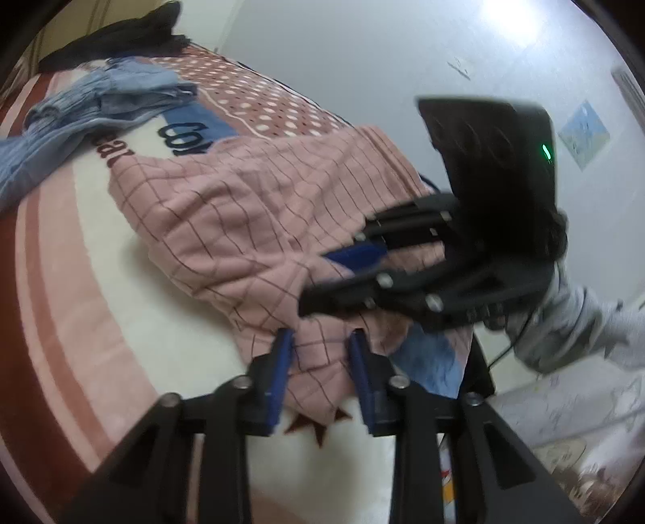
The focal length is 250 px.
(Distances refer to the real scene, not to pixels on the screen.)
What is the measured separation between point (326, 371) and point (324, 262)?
2.33 inches

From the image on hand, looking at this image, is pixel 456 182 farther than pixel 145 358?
Yes

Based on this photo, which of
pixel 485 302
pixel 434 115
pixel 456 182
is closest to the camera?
pixel 485 302

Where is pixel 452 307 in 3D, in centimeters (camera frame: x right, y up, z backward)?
(5.6, -1.5, -9.6)

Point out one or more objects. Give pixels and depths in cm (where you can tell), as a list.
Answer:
- white wall (363, 61): 123.5 cm
- floor (564, 411)

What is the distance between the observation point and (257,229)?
13.6 centimetres

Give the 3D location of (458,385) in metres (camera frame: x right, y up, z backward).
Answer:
(0.154, -0.127, -0.226)

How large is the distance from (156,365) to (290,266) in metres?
0.10

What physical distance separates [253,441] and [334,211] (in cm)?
18.3

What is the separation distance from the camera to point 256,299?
12.2cm

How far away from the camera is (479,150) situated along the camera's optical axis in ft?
0.32

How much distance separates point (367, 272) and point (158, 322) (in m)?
0.13

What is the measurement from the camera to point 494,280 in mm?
100

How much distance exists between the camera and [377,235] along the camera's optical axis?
15.7cm

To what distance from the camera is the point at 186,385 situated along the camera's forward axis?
0.11 meters

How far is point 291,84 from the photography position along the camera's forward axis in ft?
5.28

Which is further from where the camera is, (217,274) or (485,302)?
(217,274)

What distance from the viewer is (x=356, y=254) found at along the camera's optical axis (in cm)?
14.9
